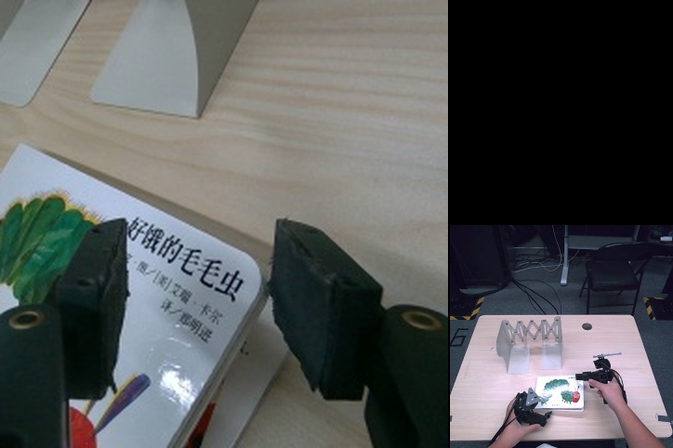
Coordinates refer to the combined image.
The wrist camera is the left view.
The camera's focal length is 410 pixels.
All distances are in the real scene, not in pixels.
measured distance point (383, 383) to point (38, 166): 199 mm.
depth at point (114, 32): 245 mm.
point (79, 110) distance from lens: 232 mm.
point (379, 240) camera distance: 145 mm.
point (38, 166) vs point (383, 383) farther: Point (38, 166).
proximity winner point (277, 301) vs point (69, 131): Point (277, 301).
point (114, 32)–point (79, 110) distance: 56 mm.
